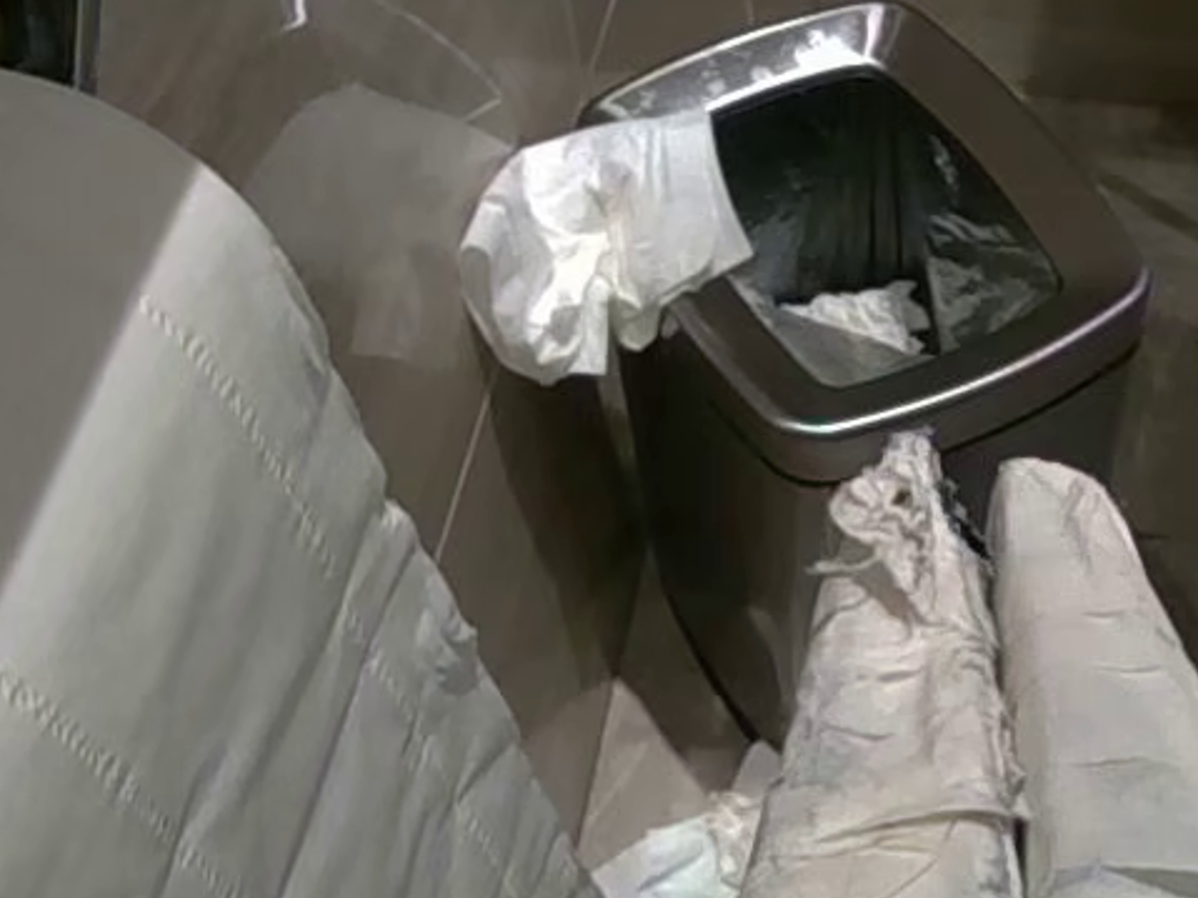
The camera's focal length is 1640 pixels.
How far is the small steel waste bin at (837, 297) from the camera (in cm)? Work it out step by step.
Actual size ≈ 21.4 cm
Edge pixels: (638, 460), (1043, 130)
Apparent size = √((1043 − 638)² + (460 − 130)²) = 522 px
Distance = focal length × actual size / apparent size = 1640 × 21.4 / 522 = 67.2 cm
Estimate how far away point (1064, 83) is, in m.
1.098
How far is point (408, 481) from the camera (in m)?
0.552
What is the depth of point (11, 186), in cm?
20.4
